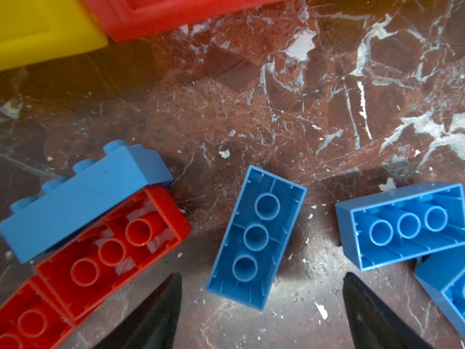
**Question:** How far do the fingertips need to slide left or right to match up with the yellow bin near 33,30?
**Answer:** 9.2 centimeters to the left

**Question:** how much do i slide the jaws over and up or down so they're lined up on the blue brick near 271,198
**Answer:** 0.6 centimeters to the right; 3.0 centimeters up

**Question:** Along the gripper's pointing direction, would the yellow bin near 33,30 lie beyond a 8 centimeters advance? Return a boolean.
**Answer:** False

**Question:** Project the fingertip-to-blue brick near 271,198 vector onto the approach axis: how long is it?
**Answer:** Around 2.6 centimeters

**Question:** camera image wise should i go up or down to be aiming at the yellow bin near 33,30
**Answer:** Up

